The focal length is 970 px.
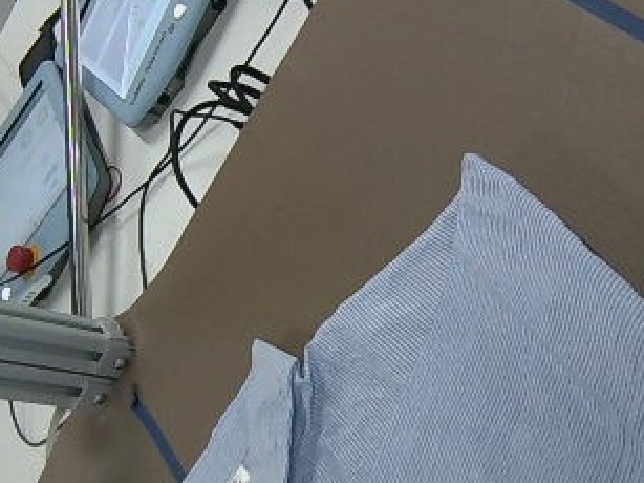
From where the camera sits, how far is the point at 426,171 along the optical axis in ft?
1.886

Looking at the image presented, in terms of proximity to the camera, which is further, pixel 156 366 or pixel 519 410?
pixel 156 366

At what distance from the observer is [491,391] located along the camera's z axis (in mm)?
498

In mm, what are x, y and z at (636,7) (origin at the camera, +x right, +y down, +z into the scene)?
(164, -123, 496)

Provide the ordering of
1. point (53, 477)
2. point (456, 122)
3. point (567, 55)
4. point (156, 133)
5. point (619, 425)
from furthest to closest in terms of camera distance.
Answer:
point (156, 133), point (53, 477), point (456, 122), point (567, 55), point (619, 425)

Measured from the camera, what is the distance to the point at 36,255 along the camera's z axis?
103.6cm

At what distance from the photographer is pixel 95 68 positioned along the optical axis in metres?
1.047

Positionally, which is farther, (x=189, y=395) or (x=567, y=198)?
(x=189, y=395)

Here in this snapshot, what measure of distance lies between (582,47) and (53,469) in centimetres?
52.4

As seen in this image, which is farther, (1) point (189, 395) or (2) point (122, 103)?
(2) point (122, 103)

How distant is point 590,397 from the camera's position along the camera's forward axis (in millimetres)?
453

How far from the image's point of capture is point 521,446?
1.567 feet

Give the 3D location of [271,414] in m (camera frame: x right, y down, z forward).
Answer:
(-0.030, 0.106, 0.597)

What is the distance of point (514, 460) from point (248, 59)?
0.527 meters

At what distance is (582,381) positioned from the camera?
1.505 ft

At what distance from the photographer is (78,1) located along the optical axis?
1.103 m

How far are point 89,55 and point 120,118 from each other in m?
0.114

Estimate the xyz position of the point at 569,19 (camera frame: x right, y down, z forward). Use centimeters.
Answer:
(13.6, -12.2, 52.6)

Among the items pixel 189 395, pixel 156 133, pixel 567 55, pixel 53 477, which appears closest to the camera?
pixel 567 55

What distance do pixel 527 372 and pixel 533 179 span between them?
106 millimetres

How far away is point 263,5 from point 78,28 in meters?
0.279

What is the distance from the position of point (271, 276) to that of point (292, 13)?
0.315m

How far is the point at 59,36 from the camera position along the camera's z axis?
1128mm
